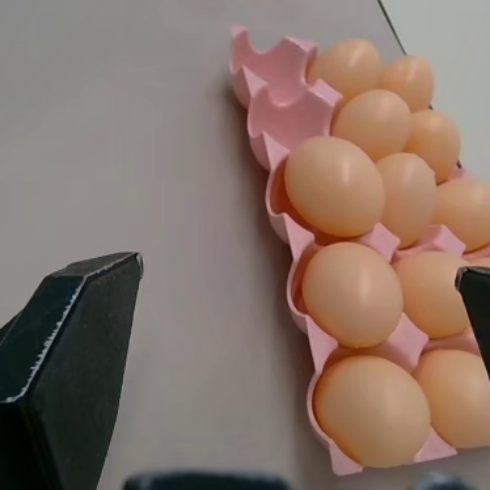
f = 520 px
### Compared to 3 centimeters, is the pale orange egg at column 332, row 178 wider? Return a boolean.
True

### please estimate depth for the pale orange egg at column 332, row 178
21.8 centimeters.

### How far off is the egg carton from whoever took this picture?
26.4 centimeters.

